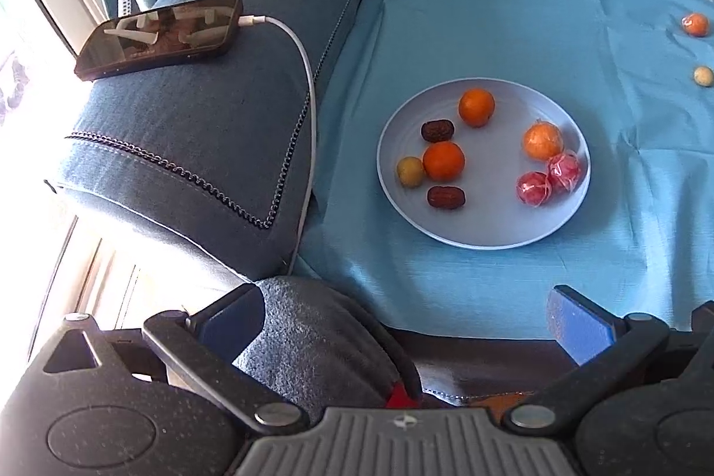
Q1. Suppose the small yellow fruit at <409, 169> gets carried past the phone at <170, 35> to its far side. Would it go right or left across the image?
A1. Left.

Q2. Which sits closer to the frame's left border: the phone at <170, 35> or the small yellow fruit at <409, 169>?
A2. The phone.

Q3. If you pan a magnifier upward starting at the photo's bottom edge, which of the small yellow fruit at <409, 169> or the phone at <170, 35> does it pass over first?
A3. The small yellow fruit.

